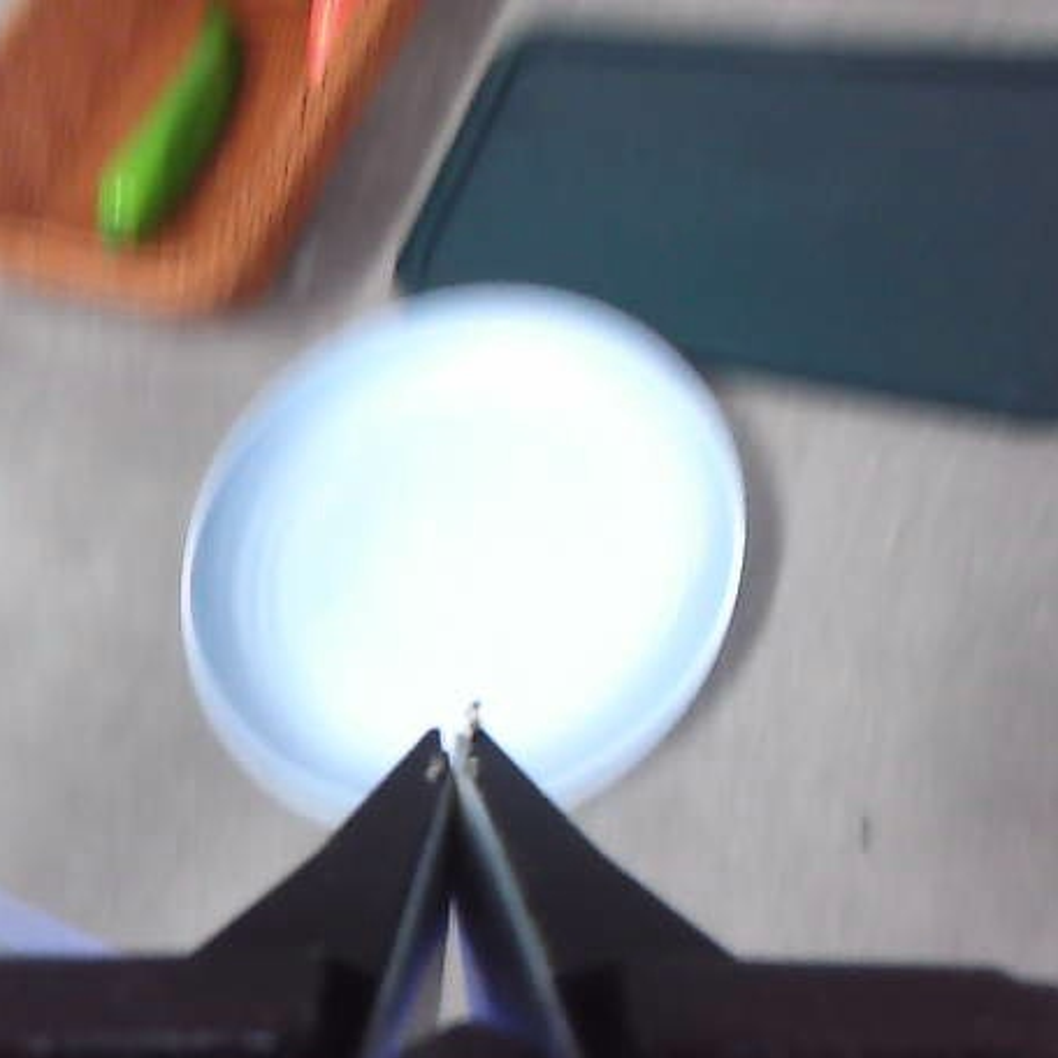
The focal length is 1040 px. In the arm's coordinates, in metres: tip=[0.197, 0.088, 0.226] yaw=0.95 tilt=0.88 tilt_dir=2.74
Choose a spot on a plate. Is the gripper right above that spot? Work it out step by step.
Plate: pixel (479, 504)
Spot straight below the gripper: (630, 985)
Gap right in the picture ≈ -0.043 m
Gap up in the picture ≈ 0.166 m
Picture right, in the arm's axes = (cos(yaw), sin(yaw)) = (cos(0.95), sin(0.95)) = (0.582, 0.813)
Picture up, in the arm's axes = (-sin(yaw), cos(yaw)) = (-0.813, 0.582)
Move = gap right × picture right + gap up × picture up = -0.043 × (0.582, 0.813) + 0.166 × (-0.813, 0.582) = (-0.160, 0.062) m
New position = tip + move = (0.197, 0.088) + (-0.160, 0.062) = (0.037, 0.150) m
Distance to move = √((-0.160)² + 0.062²) = 0.172 m
Lined up (within 0.02 m)? 0.172 ≥ 0.02, so no
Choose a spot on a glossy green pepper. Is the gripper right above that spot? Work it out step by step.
Glossy green pepper: pixel (149, 172)
Spot straight below the gripper: (630, 985)
Gap right in the picture ≈ -0.182 m
Gap up in the picture ≈ 0.326 m
Picture right, in the arm's axes = (cos(yaw), sin(yaw)) = (cos(0.95), sin(0.95)) = (0.582, 0.813)
Picture up, in the arm's axes = (-sin(yaw), cos(yaw)) = (-0.813, 0.582)
Move = gap right × picture right + gap up × picture up = -0.182 × (0.582, 0.813) + 0.326 × (-0.813, 0.582) = (-0.371, 0.042) m
New position = tip + move = (0.197, 0.088) + (-0.371, 0.042) = (-0.174, 0.130) m
Distance to move = √((-0.371)² + 0.042²) = 0.373 m
Lined up (within 0.02 m)? 0.373 ≥ 0.02, so no
